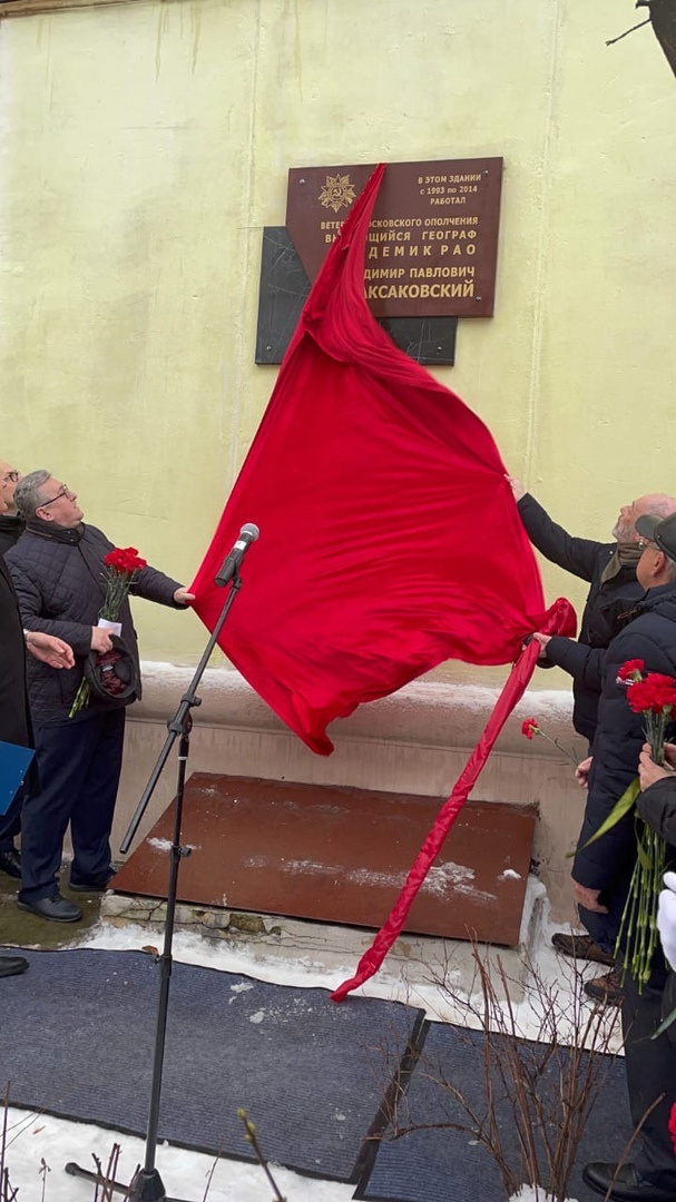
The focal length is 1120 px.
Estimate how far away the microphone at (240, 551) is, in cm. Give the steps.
Edges: (254, 523), (220, 587)
Real span across the line of sight ≈ 20.6 cm
Span in pixels = sqrt((254 - 220)^2 + (587 - 523)^2) = 72 px
Distance = focal length * real span / span in pixels = 1120 * 20.6 / 72 = 320.4 cm
